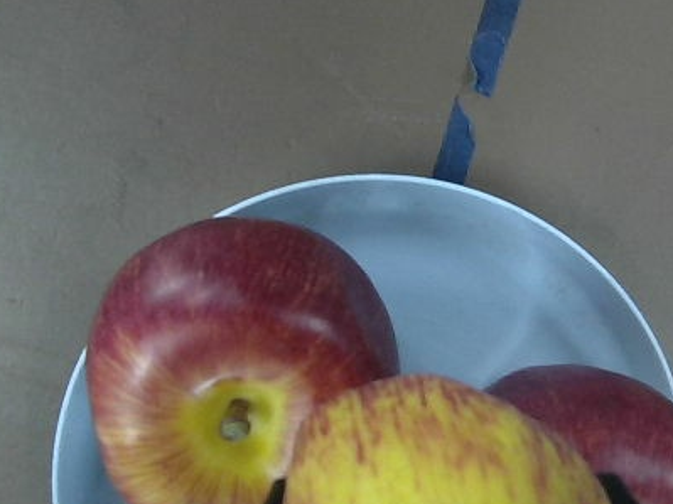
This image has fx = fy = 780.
1. Say which is more distant from the camera: the plate at (484,268) or point (577,388).
the plate at (484,268)
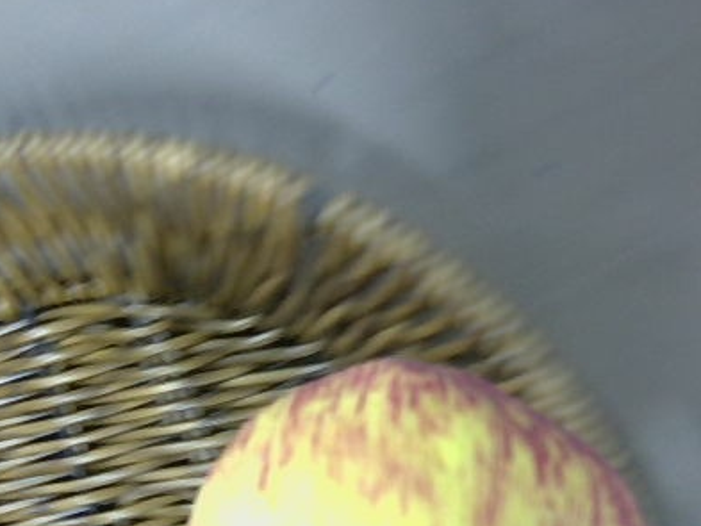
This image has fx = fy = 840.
2. Say which is more distant from the camera: point (555,439) or point (329,73).
point (329,73)
